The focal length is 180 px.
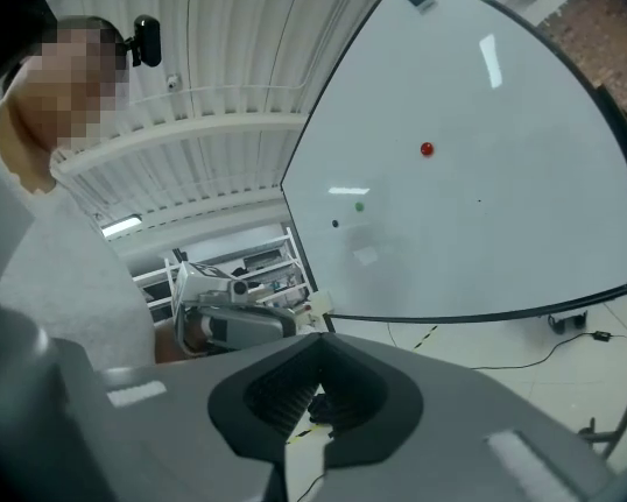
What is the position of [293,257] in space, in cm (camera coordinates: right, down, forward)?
(-35.8, 12.2, 307.4)

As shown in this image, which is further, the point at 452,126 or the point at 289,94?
the point at 289,94

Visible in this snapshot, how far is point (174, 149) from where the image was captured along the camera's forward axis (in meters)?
1.535

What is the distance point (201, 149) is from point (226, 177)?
0.662 m

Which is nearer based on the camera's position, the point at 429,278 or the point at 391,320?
the point at 429,278

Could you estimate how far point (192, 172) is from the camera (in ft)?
6.557

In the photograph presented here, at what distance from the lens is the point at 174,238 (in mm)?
2632

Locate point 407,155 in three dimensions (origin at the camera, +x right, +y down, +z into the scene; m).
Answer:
(0.231, -0.241, 0.373)

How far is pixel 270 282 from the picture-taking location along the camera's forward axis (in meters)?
2.758

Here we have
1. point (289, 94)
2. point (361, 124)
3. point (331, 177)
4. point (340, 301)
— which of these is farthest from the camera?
point (289, 94)

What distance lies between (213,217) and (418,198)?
3323 millimetres

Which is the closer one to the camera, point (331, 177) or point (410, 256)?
point (410, 256)

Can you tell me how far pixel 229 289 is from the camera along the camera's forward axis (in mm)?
218

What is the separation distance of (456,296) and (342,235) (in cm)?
44.8

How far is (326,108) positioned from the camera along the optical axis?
0.562m

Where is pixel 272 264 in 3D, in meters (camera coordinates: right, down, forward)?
(-0.687, 0.231, 2.889)

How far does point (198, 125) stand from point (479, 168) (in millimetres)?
2040

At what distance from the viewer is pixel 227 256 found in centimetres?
270.3

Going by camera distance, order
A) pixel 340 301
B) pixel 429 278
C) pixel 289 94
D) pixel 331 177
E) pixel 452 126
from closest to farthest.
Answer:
pixel 452 126
pixel 429 278
pixel 331 177
pixel 340 301
pixel 289 94

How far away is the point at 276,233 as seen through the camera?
3912mm

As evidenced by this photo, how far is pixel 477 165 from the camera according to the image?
0.804 feet

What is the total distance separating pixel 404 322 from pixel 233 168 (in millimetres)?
2666

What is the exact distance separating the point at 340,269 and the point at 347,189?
0.338 metres
